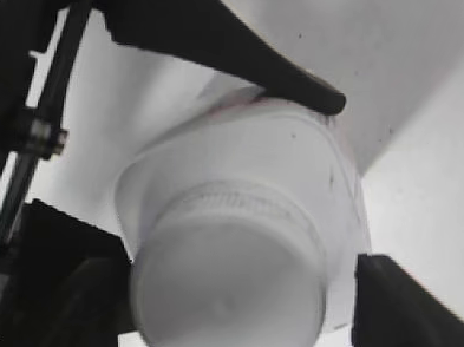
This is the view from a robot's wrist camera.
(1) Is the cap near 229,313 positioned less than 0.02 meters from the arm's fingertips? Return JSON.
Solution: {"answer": true}
